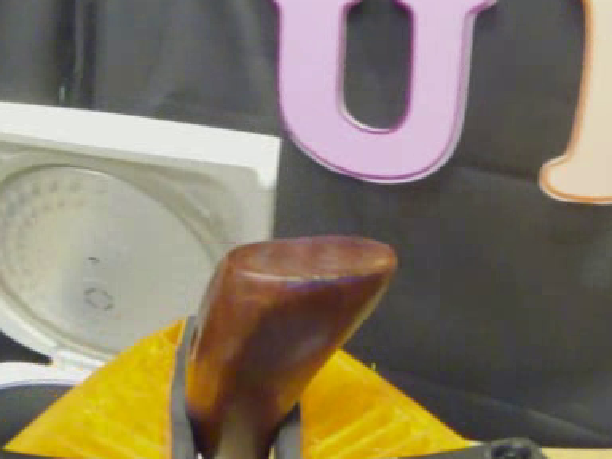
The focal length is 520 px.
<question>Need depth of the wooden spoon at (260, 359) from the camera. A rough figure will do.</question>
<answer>approx. 0.09 meters</answer>
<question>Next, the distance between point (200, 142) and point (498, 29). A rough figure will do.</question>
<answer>approx. 0.43 meters</answer>
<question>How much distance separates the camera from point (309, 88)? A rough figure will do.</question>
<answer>approx. 0.67 meters</answer>
